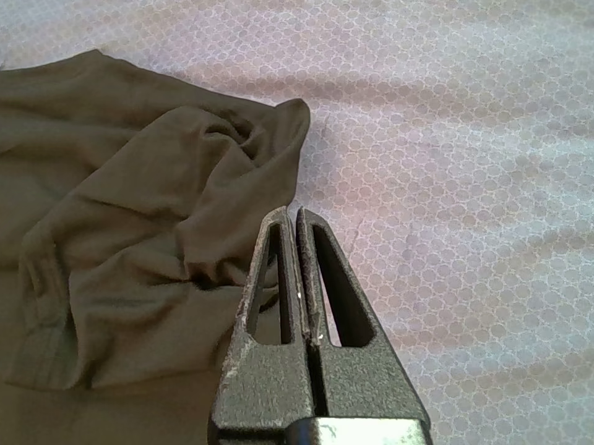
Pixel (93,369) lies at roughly 217 millimetres from the camera.
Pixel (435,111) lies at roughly 244 millimetres from the camera.
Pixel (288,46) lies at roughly 271 millimetres from the camera.
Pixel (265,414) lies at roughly 68 millimetres from the camera.
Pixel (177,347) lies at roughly 208 millimetres from the camera.
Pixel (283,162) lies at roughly 218 millimetres from the camera.
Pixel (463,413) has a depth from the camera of 203 millimetres.
